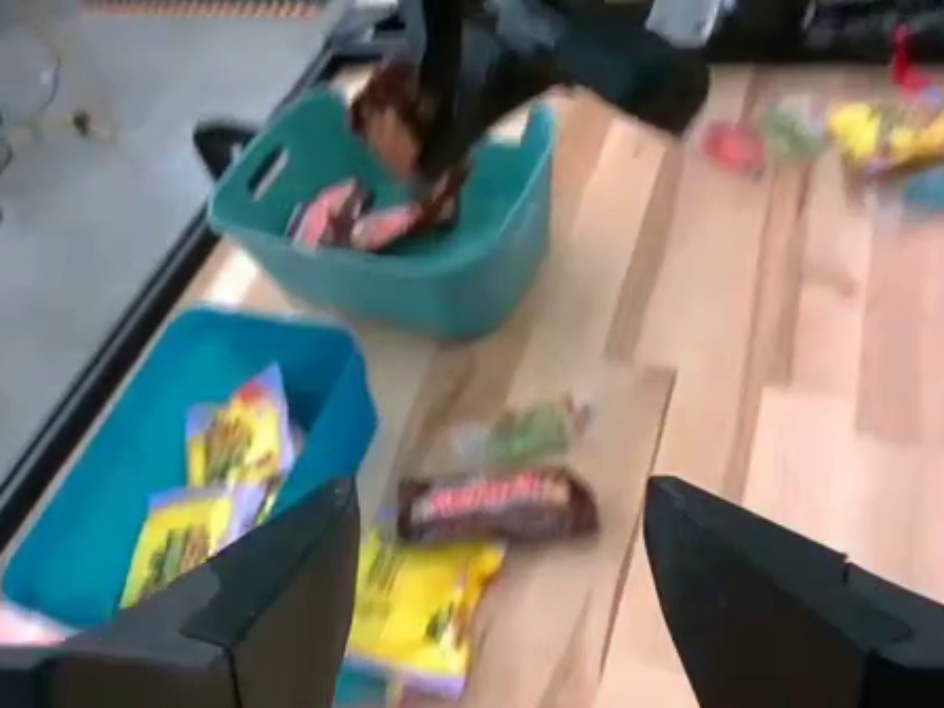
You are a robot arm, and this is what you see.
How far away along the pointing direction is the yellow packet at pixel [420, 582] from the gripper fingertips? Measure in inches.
7.1 inches
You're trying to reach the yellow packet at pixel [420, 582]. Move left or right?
Left
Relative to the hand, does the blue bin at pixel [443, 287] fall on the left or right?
Left
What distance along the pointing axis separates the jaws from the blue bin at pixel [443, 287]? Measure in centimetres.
26.5 centimetres
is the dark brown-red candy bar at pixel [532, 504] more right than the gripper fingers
Yes
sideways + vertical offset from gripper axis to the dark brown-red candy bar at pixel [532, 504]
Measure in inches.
1.3 inches right, 4.3 inches down
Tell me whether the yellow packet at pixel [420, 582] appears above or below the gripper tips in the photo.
Below
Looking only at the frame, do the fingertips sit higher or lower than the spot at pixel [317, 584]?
Higher
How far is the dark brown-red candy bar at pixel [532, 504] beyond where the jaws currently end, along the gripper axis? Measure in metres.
0.193 metres
